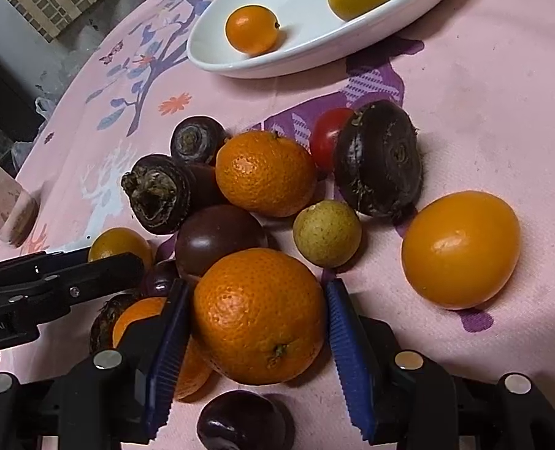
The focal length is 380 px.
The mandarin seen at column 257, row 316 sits 105 mm from the camera.
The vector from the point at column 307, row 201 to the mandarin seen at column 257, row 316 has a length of 71 mm.
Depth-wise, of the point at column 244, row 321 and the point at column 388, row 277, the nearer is the point at column 244, row 321.
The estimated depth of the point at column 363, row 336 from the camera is 88 mm.
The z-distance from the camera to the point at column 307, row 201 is 163 mm.
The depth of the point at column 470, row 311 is 108 mm.
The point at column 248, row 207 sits 156 mm from the camera.
